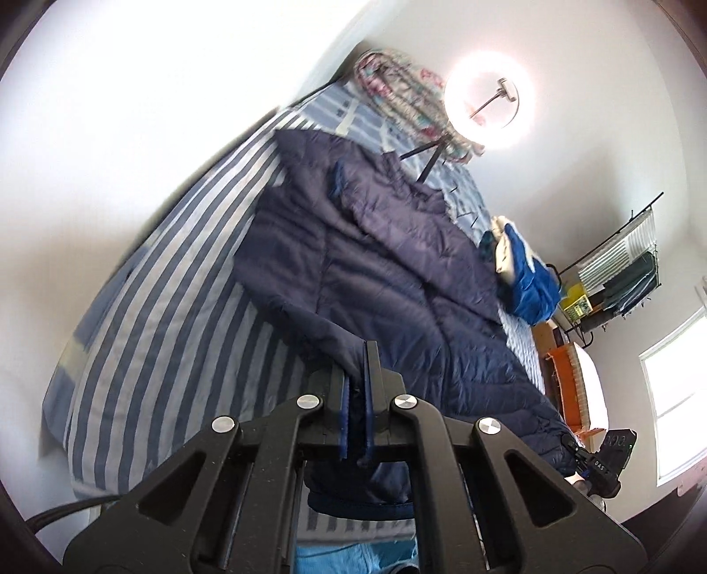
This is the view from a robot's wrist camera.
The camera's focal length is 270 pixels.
Find a navy quilted jacket and give the pixel.
(376,265)
How far from the camera would you say the blue-and-white striped bed cover seen at (155,331) is? Round it. Write numbers in words.
nineteen centimetres
Need depth of the spot at pixel (337,288) from the camera. Round it. Write numbers in words.
thirty-four centimetres
